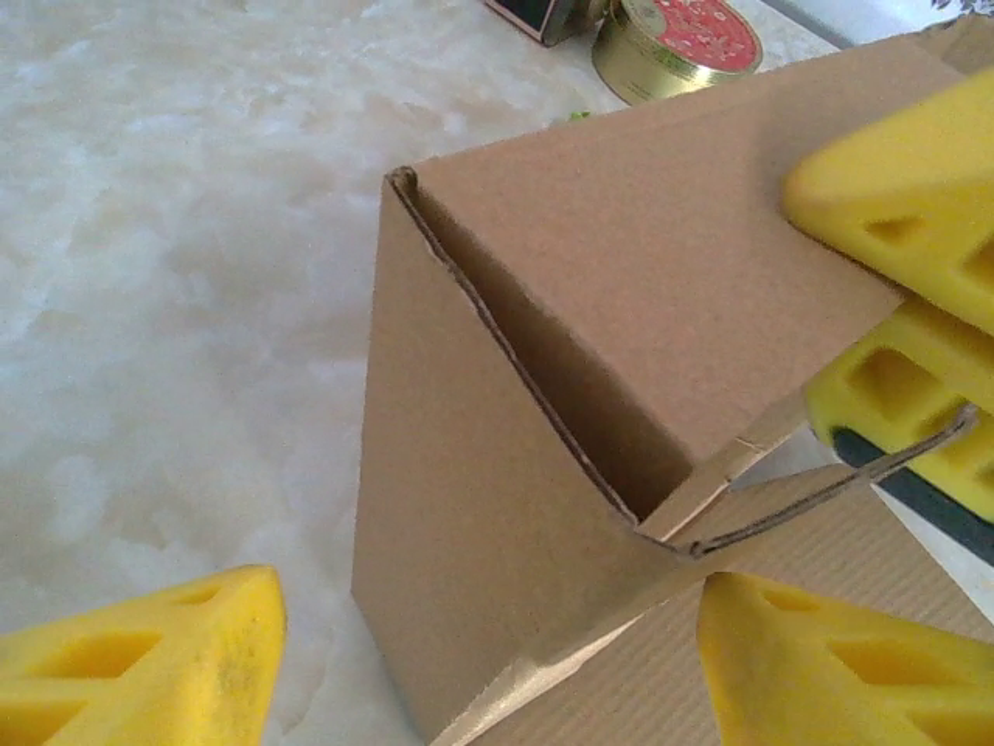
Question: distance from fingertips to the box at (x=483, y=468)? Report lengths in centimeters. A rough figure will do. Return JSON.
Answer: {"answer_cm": 3}

